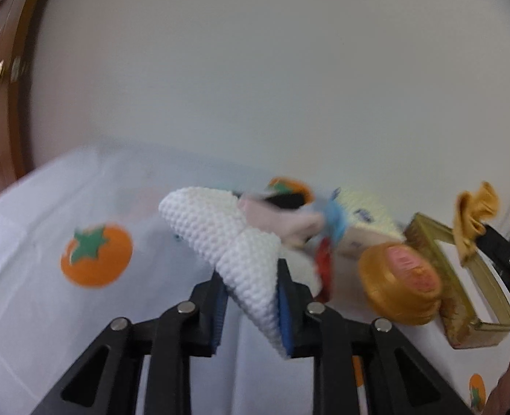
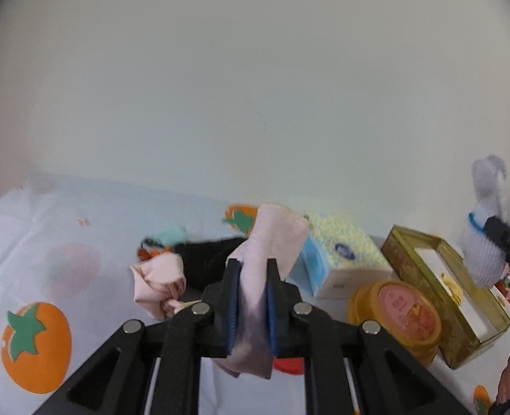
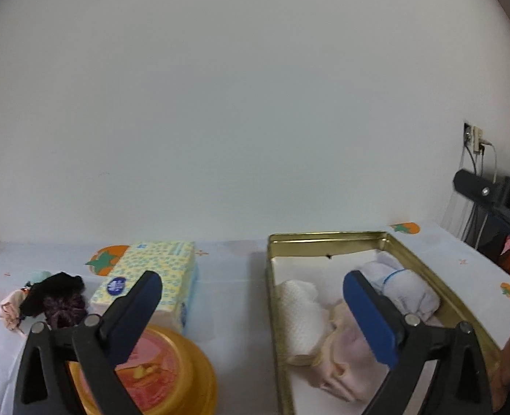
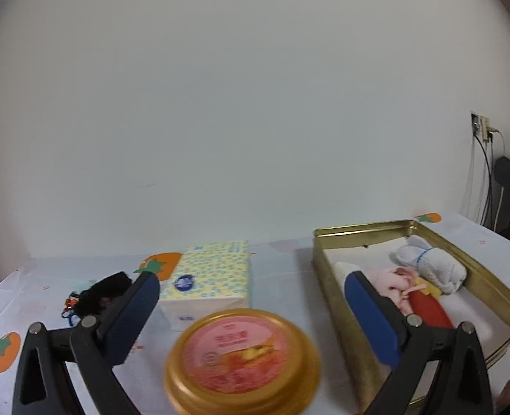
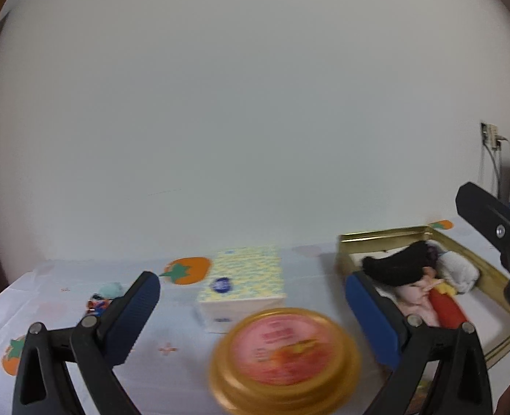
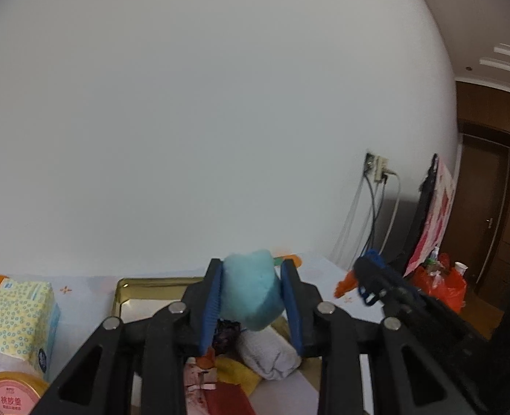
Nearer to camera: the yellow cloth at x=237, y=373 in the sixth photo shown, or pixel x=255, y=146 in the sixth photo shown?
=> The yellow cloth at x=237, y=373 in the sixth photo shown
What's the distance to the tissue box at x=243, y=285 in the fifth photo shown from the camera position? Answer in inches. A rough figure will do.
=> 9 inches
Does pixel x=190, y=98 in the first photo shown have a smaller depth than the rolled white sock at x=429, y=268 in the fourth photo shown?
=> No
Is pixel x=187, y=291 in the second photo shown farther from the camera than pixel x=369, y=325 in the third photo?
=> Yes
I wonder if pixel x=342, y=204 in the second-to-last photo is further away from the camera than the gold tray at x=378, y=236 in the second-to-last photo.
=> Yes
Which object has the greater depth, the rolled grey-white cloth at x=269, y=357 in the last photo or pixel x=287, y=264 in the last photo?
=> The rolled grey-white cloth at x=269, y=357 in the last photo
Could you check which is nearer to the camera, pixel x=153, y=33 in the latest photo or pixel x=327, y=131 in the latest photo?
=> Pixel x=153, y=33 in the latest photo
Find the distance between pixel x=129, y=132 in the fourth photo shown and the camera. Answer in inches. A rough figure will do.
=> 13 inches
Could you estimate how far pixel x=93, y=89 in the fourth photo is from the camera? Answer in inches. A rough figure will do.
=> 12 inches
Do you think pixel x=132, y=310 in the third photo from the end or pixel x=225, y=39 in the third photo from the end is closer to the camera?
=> Pixel x=132, y=310 in the third photo from the end
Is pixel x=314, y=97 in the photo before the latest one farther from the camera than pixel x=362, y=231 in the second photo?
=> Yes
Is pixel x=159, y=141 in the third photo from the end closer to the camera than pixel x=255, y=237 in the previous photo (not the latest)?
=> Yes
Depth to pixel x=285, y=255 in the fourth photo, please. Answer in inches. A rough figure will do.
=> 15 inches
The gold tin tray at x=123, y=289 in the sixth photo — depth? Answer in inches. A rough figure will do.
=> 10 inches
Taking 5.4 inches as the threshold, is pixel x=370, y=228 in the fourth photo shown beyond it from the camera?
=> Yes
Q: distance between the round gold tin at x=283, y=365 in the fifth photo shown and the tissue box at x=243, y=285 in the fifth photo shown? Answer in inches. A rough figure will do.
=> 4 inches
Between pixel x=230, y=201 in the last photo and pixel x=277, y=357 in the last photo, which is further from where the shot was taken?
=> Pixel x=230, y=201 in the last photo
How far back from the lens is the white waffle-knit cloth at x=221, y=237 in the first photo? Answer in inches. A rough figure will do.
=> 4 inches
